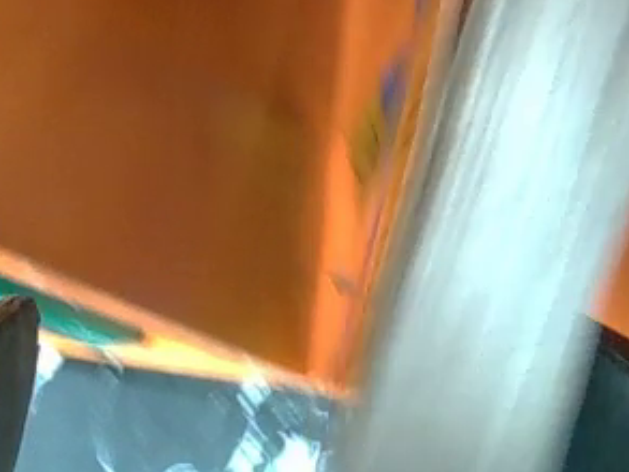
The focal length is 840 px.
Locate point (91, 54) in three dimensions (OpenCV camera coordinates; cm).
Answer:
(-4.6, -3.7, 16.9)

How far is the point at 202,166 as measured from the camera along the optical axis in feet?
0.720

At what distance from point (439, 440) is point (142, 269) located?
0.100m

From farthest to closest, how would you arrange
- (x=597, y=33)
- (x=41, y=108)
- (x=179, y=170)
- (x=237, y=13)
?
1. (x=237, y=13)
2. (x=179, y=170)
3. (x=41, y=108)
4. (x=597, y=33)

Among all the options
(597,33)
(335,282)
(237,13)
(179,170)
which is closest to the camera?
(597,33)

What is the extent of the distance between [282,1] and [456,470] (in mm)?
197

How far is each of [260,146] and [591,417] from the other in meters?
0.158

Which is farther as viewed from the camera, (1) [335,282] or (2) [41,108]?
(1) [335,282]

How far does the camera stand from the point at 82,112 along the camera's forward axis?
0.547 ft

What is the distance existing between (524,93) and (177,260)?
0.405ft

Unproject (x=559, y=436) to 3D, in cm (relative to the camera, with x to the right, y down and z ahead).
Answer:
(3.2, 2.6, 11.2)

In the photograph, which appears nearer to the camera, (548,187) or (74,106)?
(548,187)

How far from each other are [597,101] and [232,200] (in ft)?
0.490

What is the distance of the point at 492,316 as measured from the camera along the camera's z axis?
10.7 centimetres

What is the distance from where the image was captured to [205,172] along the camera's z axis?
22.1 cm

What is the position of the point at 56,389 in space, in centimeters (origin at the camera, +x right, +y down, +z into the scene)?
(-10.7, 6.4, 34.8)

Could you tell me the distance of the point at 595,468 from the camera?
0.385ft

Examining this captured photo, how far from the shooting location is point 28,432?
1.137ft

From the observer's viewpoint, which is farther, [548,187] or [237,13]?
[237,13]

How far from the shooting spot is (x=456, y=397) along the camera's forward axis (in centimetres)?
10.9

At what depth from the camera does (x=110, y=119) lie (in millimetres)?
176

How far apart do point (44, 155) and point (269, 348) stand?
128 millimetres

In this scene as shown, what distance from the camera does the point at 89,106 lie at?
0.168m
